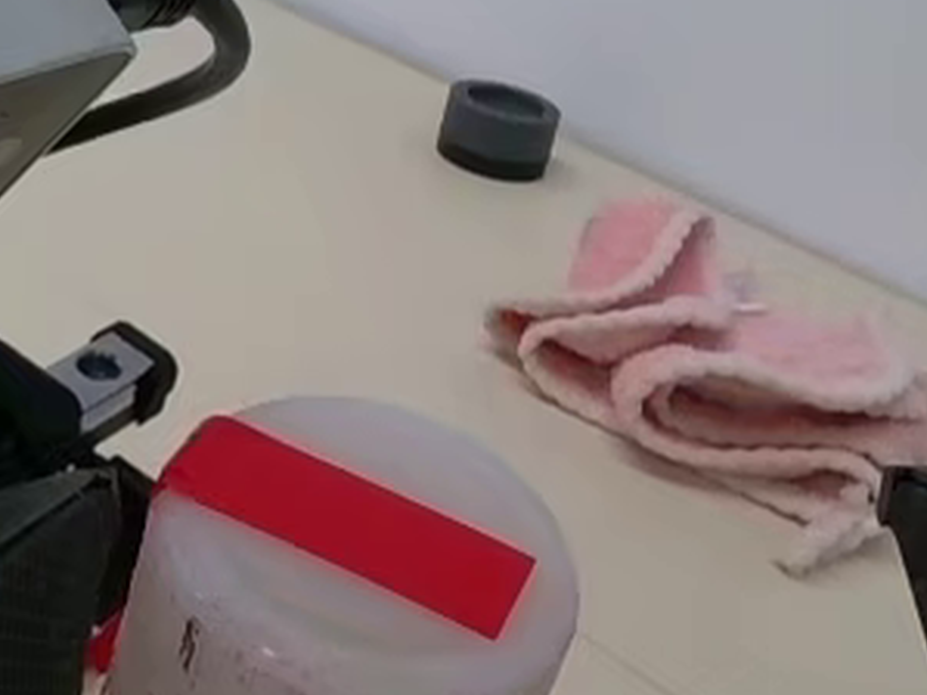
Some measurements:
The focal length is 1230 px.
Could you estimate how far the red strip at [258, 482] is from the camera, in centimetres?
10.9 centimetres.

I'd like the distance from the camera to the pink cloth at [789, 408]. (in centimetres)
45.8 centimetres.

